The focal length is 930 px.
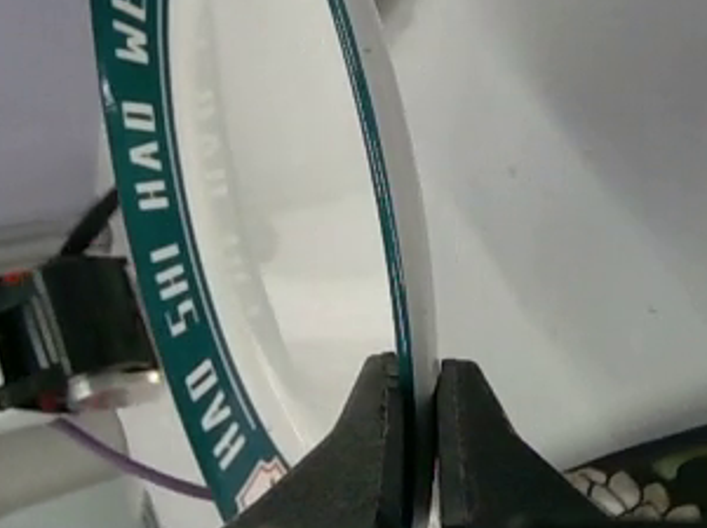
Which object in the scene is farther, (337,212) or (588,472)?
(588,472)

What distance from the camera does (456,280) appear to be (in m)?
0.429

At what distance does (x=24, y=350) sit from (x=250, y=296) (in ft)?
0.968

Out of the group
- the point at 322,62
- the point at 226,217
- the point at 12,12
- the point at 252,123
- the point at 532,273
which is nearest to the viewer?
the point at 322,62

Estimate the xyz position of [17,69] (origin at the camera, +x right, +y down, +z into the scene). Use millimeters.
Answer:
(-264, -155, 746)

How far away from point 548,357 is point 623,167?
0.097 metres

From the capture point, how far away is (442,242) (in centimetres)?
43.2

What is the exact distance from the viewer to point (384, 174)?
0.121 metres

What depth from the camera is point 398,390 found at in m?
0.125

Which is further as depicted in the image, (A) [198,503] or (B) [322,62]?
(A) [198,503]

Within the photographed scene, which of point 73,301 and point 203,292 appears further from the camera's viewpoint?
point 73,301

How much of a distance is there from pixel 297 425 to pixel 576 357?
0.160 m

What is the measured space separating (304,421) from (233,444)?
3.0 centimetres

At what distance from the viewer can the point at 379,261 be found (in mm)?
191

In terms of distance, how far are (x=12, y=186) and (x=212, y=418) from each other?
25.58 inches

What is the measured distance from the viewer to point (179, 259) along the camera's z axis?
0.925 feet

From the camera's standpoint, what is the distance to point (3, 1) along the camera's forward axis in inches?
27.15

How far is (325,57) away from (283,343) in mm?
89

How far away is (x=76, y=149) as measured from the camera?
2.780 ft

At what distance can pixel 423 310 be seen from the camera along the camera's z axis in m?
0.127

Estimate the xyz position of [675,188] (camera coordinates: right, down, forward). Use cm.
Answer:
(10.9, -2.5, 30.3)

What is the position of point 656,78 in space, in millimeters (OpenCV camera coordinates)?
(101, -62, 300)

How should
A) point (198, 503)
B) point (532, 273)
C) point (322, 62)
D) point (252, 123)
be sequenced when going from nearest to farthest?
point (322, 62) < point (252, 123) < point (532, 273) < point (198, 503)
